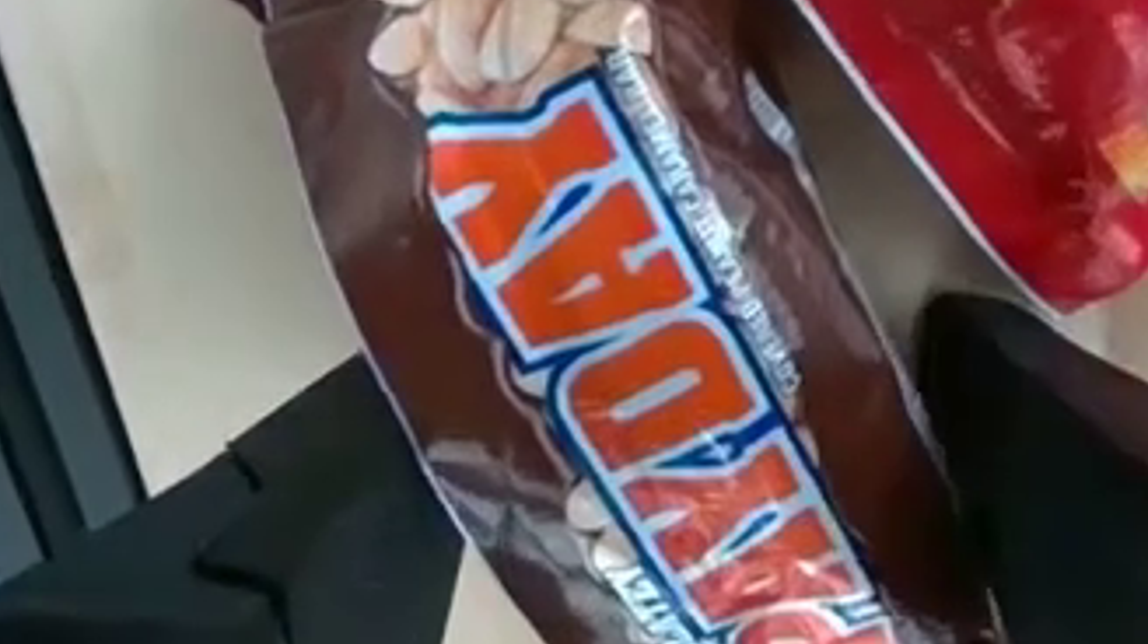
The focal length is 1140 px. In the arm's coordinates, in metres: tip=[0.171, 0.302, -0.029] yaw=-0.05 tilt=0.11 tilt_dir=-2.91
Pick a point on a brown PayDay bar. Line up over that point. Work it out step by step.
Brown PayDay bar: pixel (638, 393)
Spot straight below the gripper: (741, 372)
Error right in the picture ≈ -0.008 m
Error up in the picture ≈ 0.016 m
Picture right, in the arm's axes = (cos(yaw), sin(yaw)) = (cos(-0.05), sin(-0.05)) = (0.999, -0.050)
Picture up, in the arm's axes = (-sin(yaw), cos(yaw)) = (0.050, 0.999)
Move = error right * picture right + error up * picture up = -0.008 * (0.999, -0.050) + 0.016 * (0.050, 0.999) = (-0.007, 0.016) m
Target = tip + move = (0.171, 0.302) + (-0.007, 0.016) = (0.164, 0.318) m
Distance to move = sqrt((-0.007)^2 + 0.016^2) = 0.017 m
Lined up before moving (within 0.02 m)? 0.017 < 0.02, so yes
